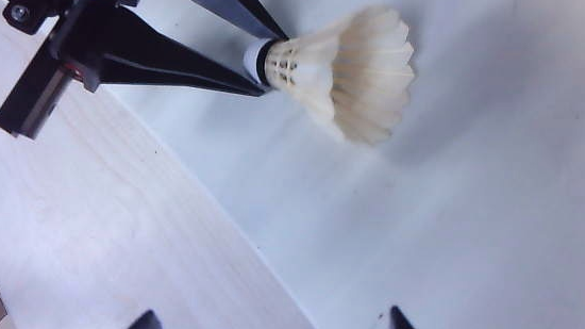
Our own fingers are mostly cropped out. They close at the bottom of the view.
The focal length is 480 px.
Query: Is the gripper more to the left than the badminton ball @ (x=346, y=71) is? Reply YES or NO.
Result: YES
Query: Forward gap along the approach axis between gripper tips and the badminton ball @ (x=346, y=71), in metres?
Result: Approximately 0.146 metres.
